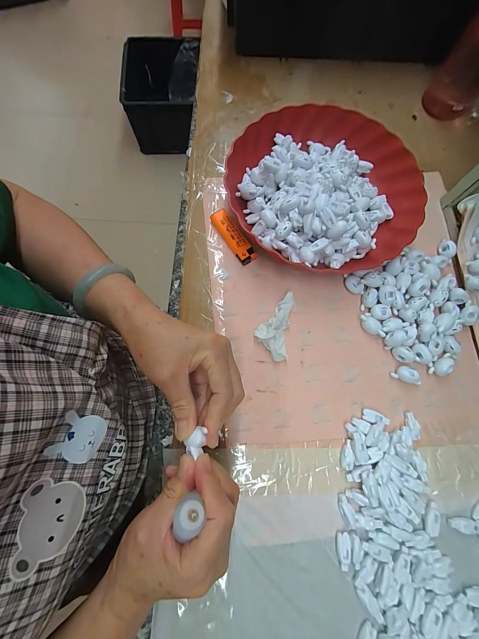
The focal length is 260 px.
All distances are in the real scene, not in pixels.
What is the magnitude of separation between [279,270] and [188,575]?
0.298 metres

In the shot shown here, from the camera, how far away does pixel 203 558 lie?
17.1 cm

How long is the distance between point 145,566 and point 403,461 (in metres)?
0.256

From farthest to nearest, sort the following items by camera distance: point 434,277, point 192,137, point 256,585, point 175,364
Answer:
point 192,137 > point 434,277 > point 256,585 > point 175,364

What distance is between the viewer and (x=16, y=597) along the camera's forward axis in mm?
152

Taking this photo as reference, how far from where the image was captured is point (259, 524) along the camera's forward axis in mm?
260

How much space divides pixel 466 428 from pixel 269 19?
0.641 m

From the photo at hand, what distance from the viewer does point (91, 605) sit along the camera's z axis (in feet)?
0.647

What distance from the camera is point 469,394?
30.5 centimetres

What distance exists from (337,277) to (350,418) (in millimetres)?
171

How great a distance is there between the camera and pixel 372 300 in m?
0.320

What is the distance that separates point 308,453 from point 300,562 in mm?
97

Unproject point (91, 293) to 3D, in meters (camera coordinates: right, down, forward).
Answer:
(-0.139, -0.024, 0.245)

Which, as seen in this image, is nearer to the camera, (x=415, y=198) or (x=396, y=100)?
(x=415, y=198)

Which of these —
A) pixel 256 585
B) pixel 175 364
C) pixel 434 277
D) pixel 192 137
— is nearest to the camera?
pixel 175 364

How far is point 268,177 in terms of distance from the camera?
34.3cm

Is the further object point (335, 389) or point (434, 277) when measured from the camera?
point (434, 277)

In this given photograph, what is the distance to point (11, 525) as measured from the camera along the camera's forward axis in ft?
0.514

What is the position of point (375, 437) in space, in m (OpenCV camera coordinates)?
(0.142, 0.123, 0.272)

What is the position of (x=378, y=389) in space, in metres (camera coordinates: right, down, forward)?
(0.162, 0.081, 0.303)

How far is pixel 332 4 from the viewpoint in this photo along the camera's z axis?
391 millimetres

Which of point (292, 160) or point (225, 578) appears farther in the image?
point (292, 160)

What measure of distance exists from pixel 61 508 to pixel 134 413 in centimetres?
12.5
